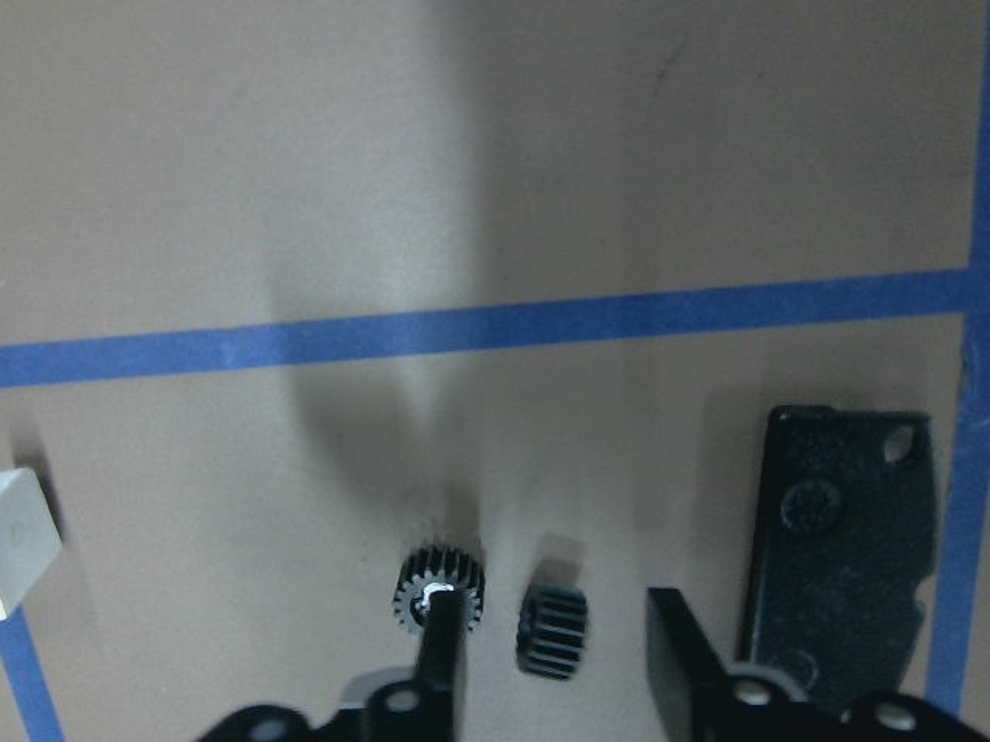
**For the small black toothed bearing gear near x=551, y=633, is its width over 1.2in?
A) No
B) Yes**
A

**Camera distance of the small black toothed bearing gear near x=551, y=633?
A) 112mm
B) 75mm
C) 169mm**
C

